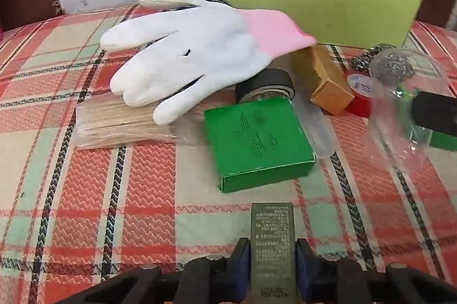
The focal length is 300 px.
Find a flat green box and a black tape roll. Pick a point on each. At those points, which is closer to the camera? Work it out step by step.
Flat green box: at (258, 145), depth ~ 19.4 cm
Black tape roll: at (266, 85), depth ~ 21.5 cm
Compare the depths: 19.4 < 21.5
Closer: flat green box
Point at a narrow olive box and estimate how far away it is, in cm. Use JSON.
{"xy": [272, 234], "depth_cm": 14.2}
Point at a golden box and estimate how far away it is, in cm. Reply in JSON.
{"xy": [325, 77], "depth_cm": 22.4}
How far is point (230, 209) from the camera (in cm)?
18.4
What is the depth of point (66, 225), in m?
0.158
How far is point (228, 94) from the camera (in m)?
0.247
